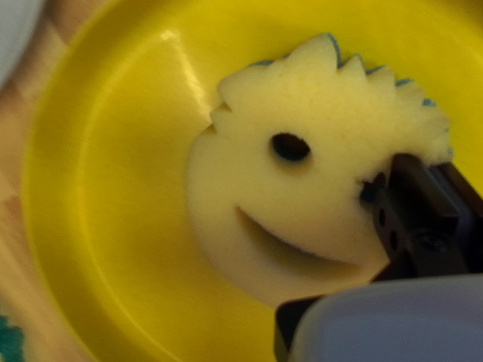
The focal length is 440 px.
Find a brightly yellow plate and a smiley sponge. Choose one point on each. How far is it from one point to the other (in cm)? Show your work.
Brightly yellow plate: pixel (431, 14), depth ≈ 16.6 cm
Smiley sponge: pixel (318, 117), depth ≈ 15.4 cm
Offset across the image ≈ 6.0 cm
Depth offset = 16.6 - 15.4 = 1.2 cm
Total distance = sqrt(offset across the image^2 + depth offset^2) = sqrt(6.0^2 + 1.2^2) = 6.1 cm
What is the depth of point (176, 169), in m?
0.21
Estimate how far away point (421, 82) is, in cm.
17.6
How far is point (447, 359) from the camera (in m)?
0.07
